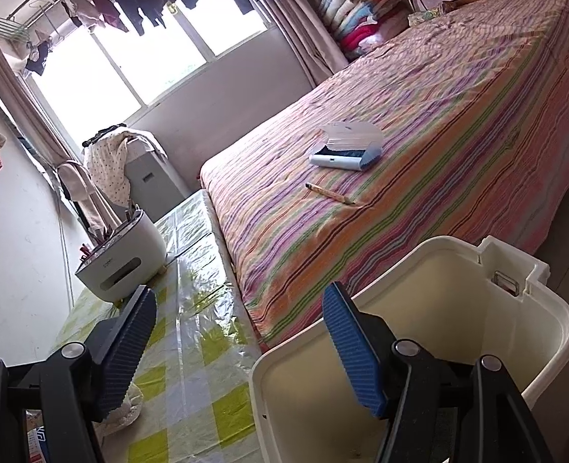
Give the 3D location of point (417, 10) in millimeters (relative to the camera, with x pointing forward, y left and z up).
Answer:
(1791, -1102, 1637)

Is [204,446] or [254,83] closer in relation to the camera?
[204,446]

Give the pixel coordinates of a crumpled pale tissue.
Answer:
(125, 408)

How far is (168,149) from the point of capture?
2.65 meters

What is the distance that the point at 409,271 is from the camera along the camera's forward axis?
0.26 metres

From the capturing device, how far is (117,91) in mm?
2354

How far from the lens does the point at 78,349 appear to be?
0.227 feet

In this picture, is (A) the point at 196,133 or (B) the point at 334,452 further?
(A) the point at 196,133

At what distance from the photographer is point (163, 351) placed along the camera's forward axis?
1.215ft

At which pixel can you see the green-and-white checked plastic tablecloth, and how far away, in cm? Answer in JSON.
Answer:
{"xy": [189, 411], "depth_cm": 25.8}

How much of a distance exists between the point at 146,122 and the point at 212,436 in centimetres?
283.2

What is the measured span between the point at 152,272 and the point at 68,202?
1.46 m

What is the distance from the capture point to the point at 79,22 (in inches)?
64.57

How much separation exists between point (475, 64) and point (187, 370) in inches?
30.93

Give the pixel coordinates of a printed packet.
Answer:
(39, 454)

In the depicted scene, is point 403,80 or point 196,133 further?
point 196,133

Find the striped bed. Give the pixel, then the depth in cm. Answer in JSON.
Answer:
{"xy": [442, 167], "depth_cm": 40.7}

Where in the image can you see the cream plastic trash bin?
[543,319]

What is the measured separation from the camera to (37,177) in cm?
136.1

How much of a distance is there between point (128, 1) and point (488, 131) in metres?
2.53

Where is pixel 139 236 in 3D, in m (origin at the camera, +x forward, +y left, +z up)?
(0.581, 0.290, -0.013)

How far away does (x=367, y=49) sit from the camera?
228.8 centimetres
